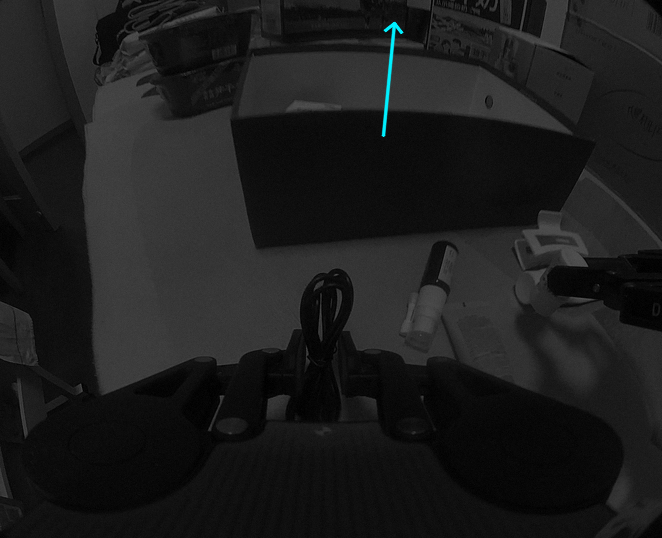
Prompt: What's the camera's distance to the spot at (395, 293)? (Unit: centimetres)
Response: 23 cm

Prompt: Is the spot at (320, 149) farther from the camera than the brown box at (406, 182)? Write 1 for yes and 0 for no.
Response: 0

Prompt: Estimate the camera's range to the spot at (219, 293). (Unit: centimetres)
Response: 23 cm

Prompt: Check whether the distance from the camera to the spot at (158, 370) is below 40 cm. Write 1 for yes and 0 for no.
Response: 1

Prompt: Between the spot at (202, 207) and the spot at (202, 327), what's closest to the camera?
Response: The spot at (202, 327)

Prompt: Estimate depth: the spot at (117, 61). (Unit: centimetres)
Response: 69 cm

